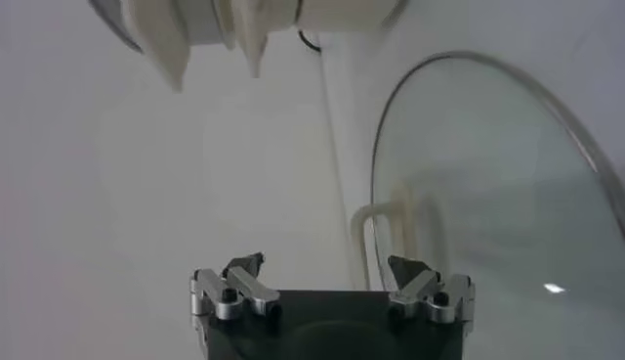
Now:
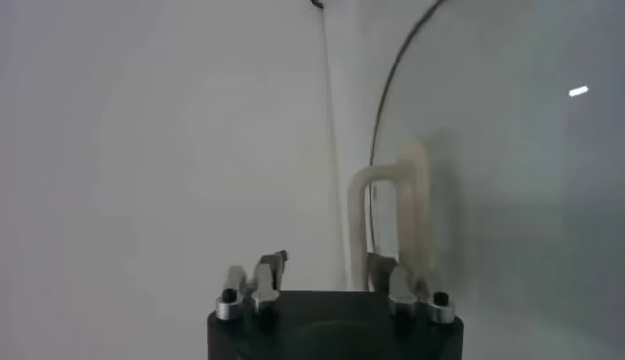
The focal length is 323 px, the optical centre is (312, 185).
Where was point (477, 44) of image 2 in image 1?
[444, 99]
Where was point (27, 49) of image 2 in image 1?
[64, 107]
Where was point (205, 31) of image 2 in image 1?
[216, 77]
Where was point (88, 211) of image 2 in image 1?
[123, 246]
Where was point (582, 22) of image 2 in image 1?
[509, 96]
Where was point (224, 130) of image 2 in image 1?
[238, 163]
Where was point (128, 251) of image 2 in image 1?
[160, 280]
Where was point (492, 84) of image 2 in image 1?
[458, 132]
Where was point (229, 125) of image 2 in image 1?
[243, 159]
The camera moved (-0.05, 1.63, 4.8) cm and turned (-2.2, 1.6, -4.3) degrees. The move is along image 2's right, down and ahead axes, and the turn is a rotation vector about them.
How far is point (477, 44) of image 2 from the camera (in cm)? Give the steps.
In image 1: (444, 99)
Lens distortion: small
Corrected for the turn = (444, 99) rotated by (2.2, -1.6, 4.3) degrees = (441, 96)
Disparity in y = 96 - 44 = 52 px
Pixels from centre = 96 - 185 = -89 px
Depth = (focal length * move down - pixels from centre * move ahead) / disparity = (323 * 1.63 - (-89) * 4.8) / 52 = (526.49 - (-427.2)) / 52 = 953.69 / 52 = 18.3 cm
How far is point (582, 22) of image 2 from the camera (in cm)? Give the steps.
In image 1: (509, 96)
Lens distortion: small
Corrected for the turn = (509, 96) rotated by (2.2, -1.6, 4.3) degrees = (505, 99)
Disparity in x = 505 - 582 = -77 px
Pixels from centre = 505 - 312 = 193 px
Depth = (focal length * move right - pixels from centre * move ahead) / disparity = (323 * (-0.05) - 193 * 4.8) / (-77) = (-16.15 - 926.4) / (-77) = -942.55 / (-77) = 12.2 cm
